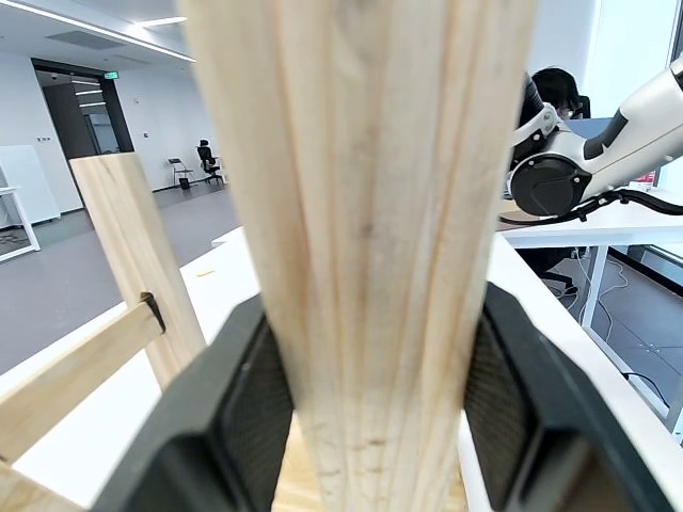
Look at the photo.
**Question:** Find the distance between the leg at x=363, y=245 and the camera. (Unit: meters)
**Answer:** ~0.058 meters

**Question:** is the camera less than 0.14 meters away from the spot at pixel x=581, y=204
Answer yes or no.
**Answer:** no

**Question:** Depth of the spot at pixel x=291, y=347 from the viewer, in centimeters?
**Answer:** ~7.0 centimeters

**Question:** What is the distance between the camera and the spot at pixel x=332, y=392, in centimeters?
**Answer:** ~7.5 centimeters

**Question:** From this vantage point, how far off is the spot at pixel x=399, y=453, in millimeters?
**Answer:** ~84 millimeters

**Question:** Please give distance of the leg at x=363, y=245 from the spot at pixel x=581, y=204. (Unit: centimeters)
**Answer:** ~35.4 centimeters

